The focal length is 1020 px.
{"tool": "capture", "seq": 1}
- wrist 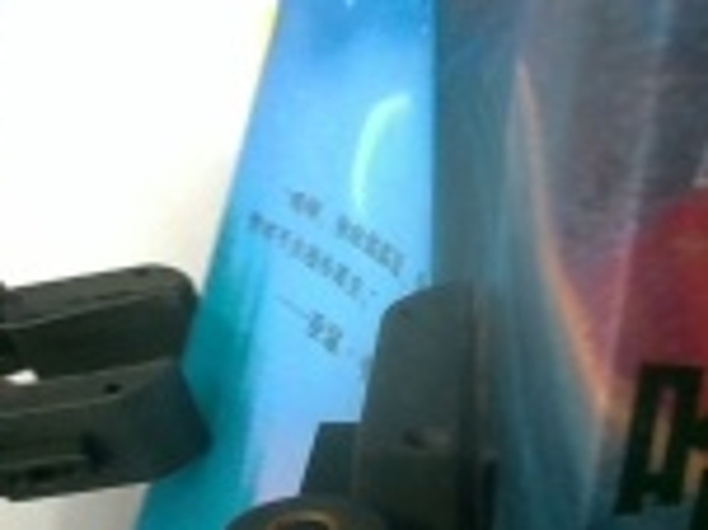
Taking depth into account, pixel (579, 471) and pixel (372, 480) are 0.020 m apart.
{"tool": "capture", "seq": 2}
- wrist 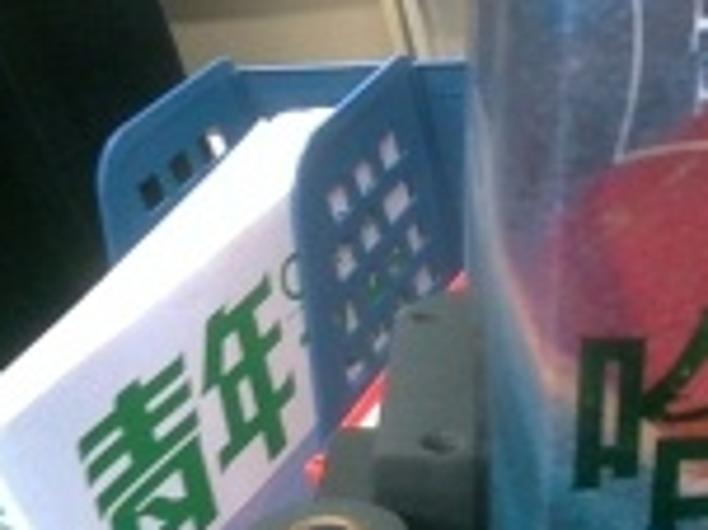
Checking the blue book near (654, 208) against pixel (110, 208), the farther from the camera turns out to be pixel (110, 208).
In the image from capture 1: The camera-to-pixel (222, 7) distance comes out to 0.297 m.
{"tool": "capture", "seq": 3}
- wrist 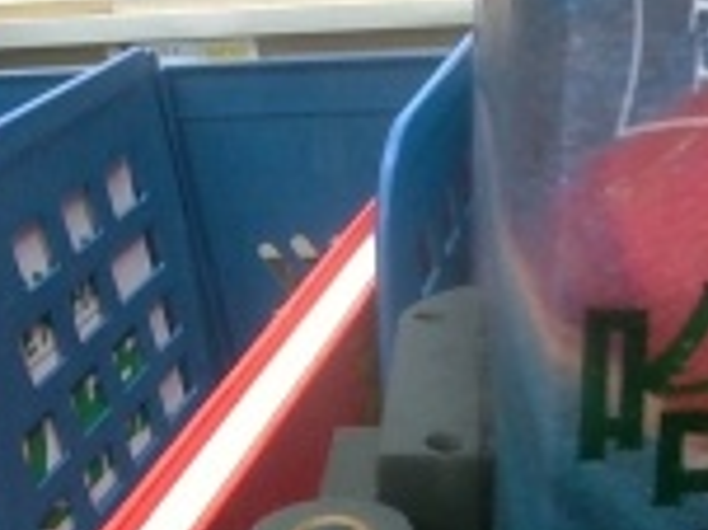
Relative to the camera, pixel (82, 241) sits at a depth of 0.230 m.
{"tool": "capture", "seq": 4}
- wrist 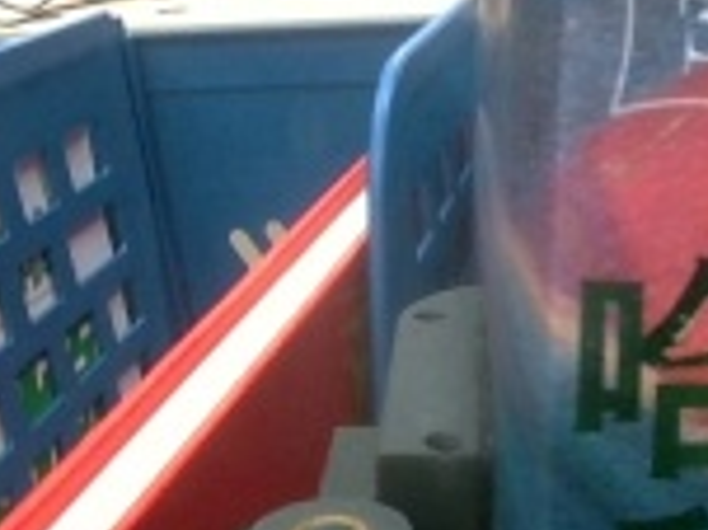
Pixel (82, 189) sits 0.225 m from the camera.
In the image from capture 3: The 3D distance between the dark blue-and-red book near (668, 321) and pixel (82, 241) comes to 0.182 m.
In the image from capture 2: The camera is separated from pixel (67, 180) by 1.580 m.
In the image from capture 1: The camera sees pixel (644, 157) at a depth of 0.060 m.
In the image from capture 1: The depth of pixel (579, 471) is 0.065 m.
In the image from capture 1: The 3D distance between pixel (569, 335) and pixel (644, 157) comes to 0.013 m.
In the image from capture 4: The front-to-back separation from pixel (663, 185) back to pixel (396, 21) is 0.156 m.
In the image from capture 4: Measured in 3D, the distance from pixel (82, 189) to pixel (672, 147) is 0.177 m.
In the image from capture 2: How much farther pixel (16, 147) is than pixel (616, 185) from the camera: 1.503 m.
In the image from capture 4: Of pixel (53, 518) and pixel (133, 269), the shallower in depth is pixel (53, 518).
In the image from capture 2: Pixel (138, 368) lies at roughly 0.279 m from the camera.
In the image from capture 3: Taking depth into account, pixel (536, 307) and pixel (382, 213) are 0.097 m apart.
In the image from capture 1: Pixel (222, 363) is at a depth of 0.198 m.
